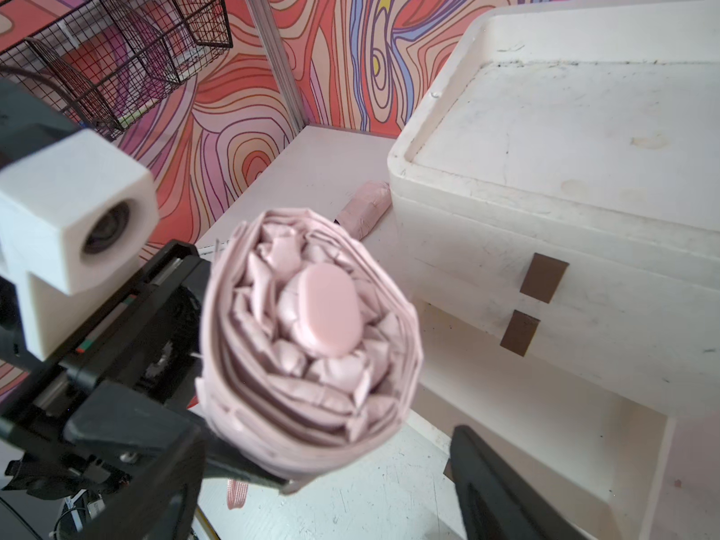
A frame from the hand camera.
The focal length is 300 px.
Of pixel [556, 468] and pixel [193, 256], the camera is farther from pixel [556, 468].
A string stretched from pixel [200, 90] to pixel [132, 375] would measure 69.7 centimetres.
A straight line from pixel [193, 256] to pixel [122, 48] would be 54.5 centimetres long.
The distance of pixel [556, 468] from pixel [243, 38] is about 90.0 centimetres.
Of pixel [470, 248] and pixel [122, 48], the one nearer the lens is pixel [470, 248].
The z-distance from the camera to pixel [243, 38] is 67.2 centimetres.
Comparing pixel [132, 375] with pixel [200, 90], the object at greater depth is pixel [200, 90].
